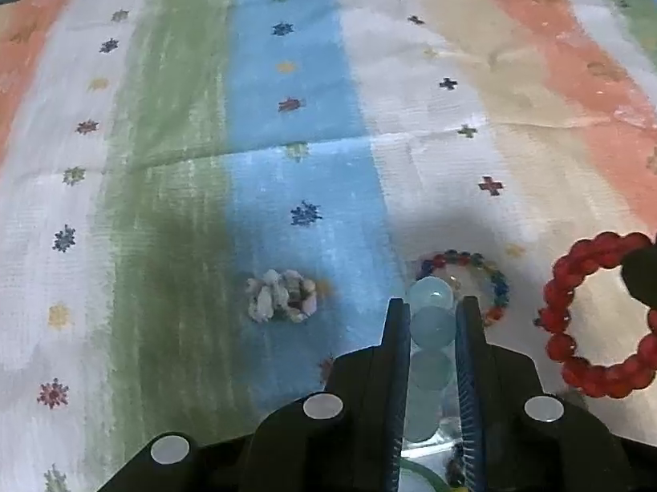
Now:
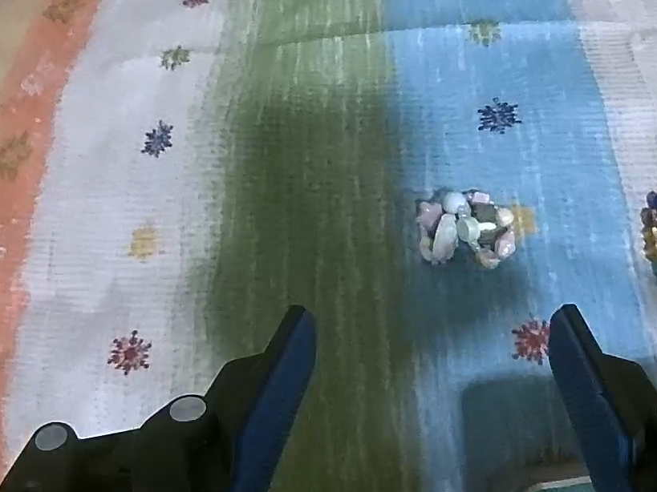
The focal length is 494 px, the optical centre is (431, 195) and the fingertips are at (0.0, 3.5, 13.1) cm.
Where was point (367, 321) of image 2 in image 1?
[215, 366]
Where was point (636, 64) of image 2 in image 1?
[415, 165]
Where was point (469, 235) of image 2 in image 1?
[282, 300]
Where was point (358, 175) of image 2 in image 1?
[206, 263]
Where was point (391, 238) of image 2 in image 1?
[229, 306]
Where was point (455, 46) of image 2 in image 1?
[275, 164]
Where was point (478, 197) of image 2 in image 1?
[289, 273]
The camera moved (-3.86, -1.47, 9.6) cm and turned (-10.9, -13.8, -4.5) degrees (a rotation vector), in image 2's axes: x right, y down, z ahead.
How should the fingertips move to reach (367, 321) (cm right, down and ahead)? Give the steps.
In image 1: (215, 366)
Lens distortion: too large to triangulate
Estimated depth ≈ 20.4 cm
Right of the camera ≈ -2.7 cm
Down from the camera ≈ 5.4 cm
From the fingertips = (right, down, depth) - fingertips = (-2.7, 5.4, 20.4) - (0.0, 3.5, 13.1) = (-2.7, 1.9, 7.3) cm
Would the fingertips close on that exact spot? no
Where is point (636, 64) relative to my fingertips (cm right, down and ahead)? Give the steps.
In image 1: (415, 165)
Lens distortion: too large to triangulate
Estimated depth ≈ 26.7 cm
Right of the camera ≈ 12.1 cm
Down from the camera ≈ -7.7 cm
From the fingertips = (right, down, depth) - fingertips = (12.1, -7.7, 26.7) - (0.0, 3.5, 13.1) = (12.1, -11.2, 13.6) cm
Would the fingertips close on that exact spot? no
